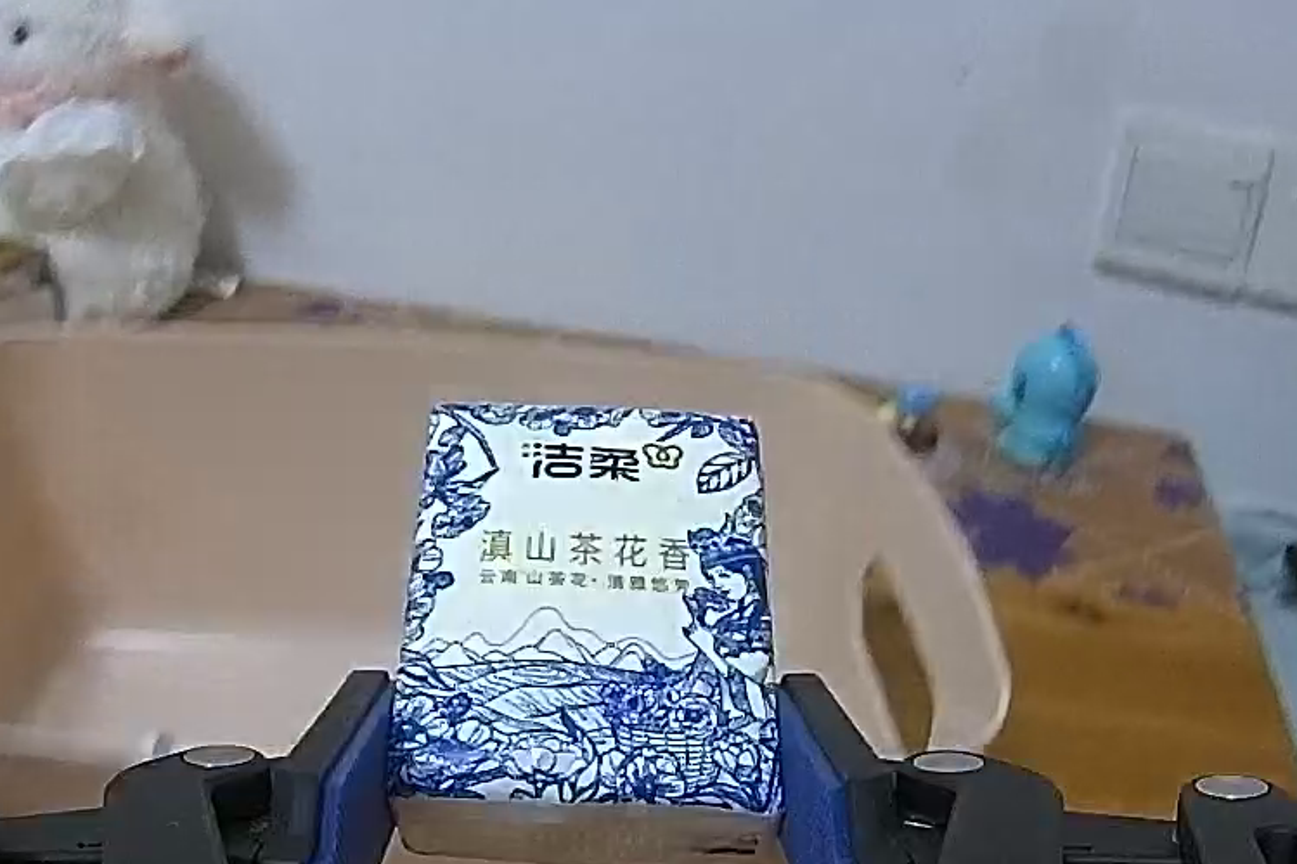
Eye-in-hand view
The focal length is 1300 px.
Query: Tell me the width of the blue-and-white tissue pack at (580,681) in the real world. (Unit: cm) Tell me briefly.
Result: To grasp the blue-and-white tissue pack at (580,681), the gripper must open about 4.0 centimeters.
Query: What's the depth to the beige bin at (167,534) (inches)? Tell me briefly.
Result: Seen from the camera, the beige bin at (167,534) lies at a depth of 16.8 inches.
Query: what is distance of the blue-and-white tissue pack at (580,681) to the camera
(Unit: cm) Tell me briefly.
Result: In camera coordinates, the blue-and-white tissue pack at (580,681) has a depth of 13.4 centimeters.
